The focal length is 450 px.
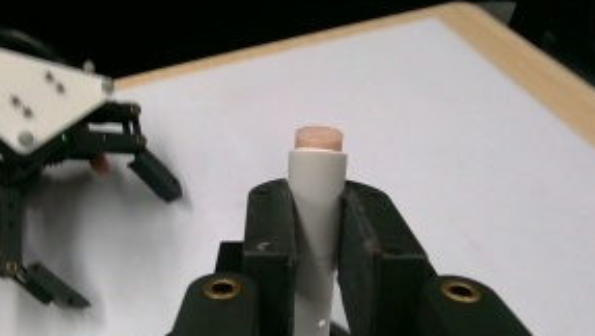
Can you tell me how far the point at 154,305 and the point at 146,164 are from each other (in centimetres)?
9.5

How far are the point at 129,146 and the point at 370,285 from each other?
10.08 inches

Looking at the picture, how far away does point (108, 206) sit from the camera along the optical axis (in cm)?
32.1

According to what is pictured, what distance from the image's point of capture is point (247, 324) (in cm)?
6.1

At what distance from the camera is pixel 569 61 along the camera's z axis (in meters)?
1.468

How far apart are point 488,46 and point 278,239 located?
0.451m

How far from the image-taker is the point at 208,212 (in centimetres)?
31.7

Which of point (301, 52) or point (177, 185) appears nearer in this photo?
point (177, 185)

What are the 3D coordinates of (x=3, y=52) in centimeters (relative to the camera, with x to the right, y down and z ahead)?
(-13.7, -5.4, 20.2)

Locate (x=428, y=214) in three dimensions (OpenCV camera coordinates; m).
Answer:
(0.090, 0.033, 0.319)

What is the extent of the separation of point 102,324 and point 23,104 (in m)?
0.137

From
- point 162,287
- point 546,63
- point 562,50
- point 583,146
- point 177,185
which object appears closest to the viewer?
point 162,287

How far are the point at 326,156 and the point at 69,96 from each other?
17.5 centimetres

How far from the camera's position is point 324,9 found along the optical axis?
77.2 centimetres

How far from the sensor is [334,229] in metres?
0.102

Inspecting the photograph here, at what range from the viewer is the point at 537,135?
0.374 meters

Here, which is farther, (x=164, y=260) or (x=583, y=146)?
(x=583, y=146)

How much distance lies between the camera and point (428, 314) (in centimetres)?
6.8

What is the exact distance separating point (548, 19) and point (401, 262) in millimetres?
1593

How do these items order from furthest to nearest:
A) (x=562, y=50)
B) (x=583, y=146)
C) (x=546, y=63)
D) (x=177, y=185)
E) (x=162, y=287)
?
(x=562, y=50) → (x=546, y=63) → (x=583, y=146) → (x=177, y=185) → (x=162, y=287)

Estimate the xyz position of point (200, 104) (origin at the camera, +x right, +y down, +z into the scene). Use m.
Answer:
(-0.087, -0.056, 0.399)

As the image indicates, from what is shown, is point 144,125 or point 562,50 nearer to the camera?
point 144,125

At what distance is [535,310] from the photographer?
0.895 ft
